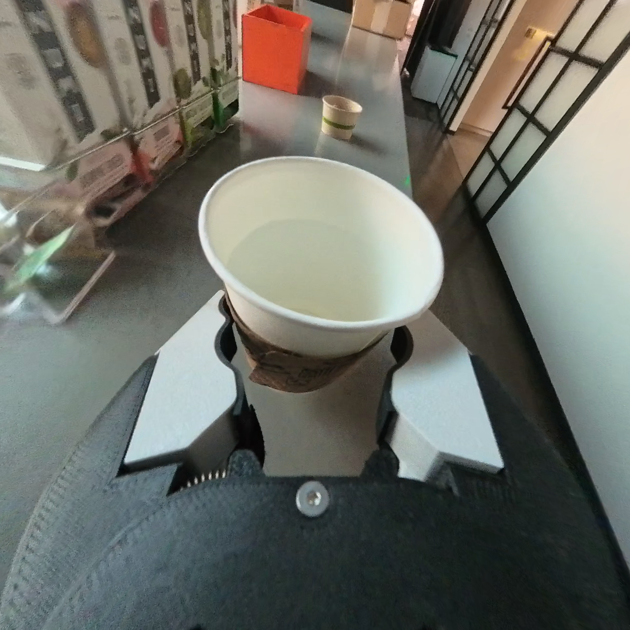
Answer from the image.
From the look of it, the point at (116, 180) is 9 inches from the camera.
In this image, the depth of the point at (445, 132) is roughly 172 inches.
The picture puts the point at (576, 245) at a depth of 64 inches.
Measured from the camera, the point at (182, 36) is 11 inches away.
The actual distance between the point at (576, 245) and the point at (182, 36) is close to 87 inches.
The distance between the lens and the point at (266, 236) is 5 inches.
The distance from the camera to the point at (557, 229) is 71 inches.
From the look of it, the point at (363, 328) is 3 inches from the camera.
